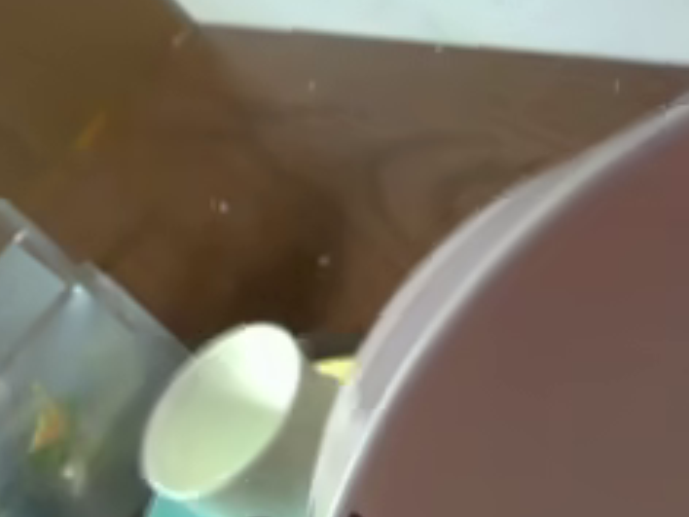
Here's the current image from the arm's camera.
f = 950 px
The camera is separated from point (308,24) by 31.4 inches.
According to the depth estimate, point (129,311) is 25.8 inches from the camera.
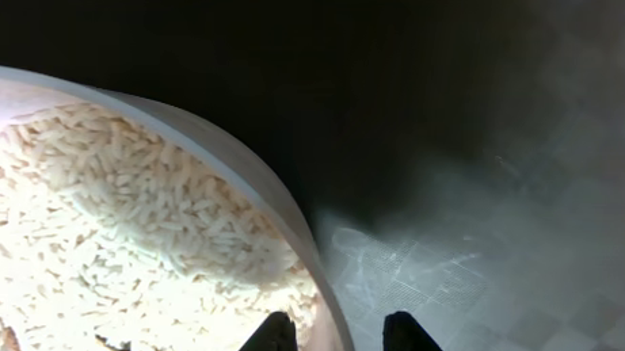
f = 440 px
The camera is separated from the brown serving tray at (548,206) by 4.4 inches.
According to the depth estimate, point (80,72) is 4.4 inches from the camera.
